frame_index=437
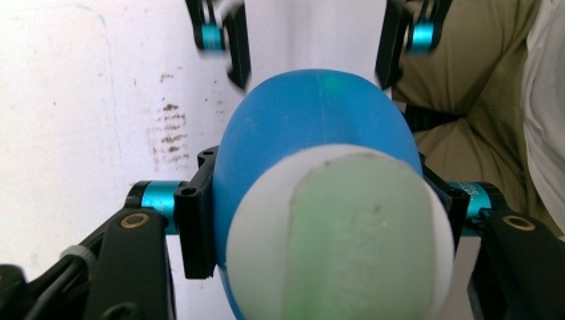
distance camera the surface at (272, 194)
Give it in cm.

6.2 cm

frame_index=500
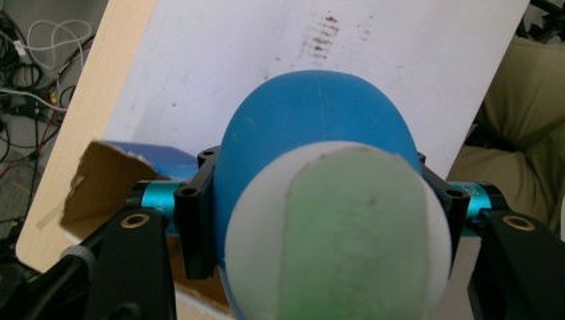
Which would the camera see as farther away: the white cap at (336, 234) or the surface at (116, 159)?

the surface at (116, 159)

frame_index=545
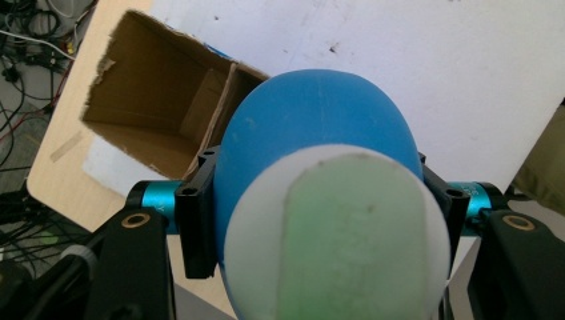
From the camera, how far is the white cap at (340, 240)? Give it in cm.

5.7 cm

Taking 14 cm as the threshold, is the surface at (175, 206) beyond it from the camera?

no

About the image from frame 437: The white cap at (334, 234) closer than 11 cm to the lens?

yes

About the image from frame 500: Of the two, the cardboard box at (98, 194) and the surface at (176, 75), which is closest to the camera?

the cardboard box at (98, 194)

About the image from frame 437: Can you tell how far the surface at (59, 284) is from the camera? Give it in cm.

6.4 cm

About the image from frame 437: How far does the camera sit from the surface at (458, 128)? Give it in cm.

46.1 cm

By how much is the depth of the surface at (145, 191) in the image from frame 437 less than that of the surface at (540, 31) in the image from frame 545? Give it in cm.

23.2 cm

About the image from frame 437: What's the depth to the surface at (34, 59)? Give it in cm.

31.4 cm

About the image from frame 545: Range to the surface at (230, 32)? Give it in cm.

36.9 cm

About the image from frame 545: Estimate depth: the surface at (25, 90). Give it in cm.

119.5 cm

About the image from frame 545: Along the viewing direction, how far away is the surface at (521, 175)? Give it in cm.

45.7 cm

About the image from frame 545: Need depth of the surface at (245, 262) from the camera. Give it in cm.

6.1 cm

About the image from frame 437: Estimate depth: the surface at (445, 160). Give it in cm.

43.6 cm

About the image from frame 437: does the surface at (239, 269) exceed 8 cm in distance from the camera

no

